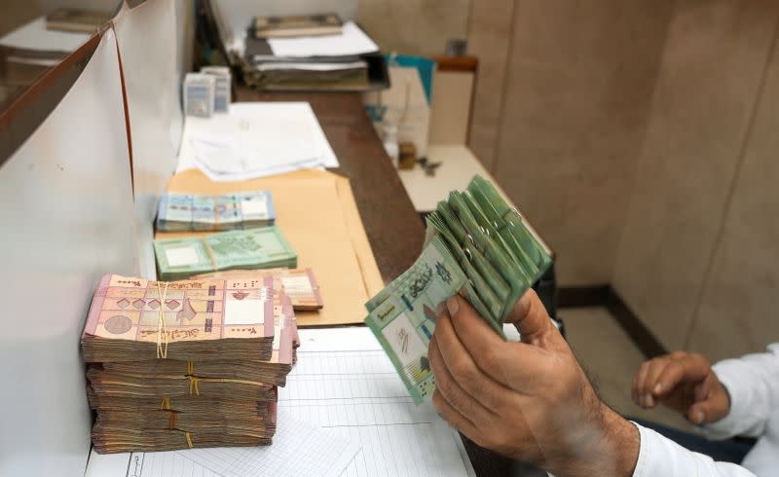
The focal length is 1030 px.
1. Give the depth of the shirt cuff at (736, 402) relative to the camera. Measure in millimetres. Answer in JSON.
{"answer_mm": 1156}
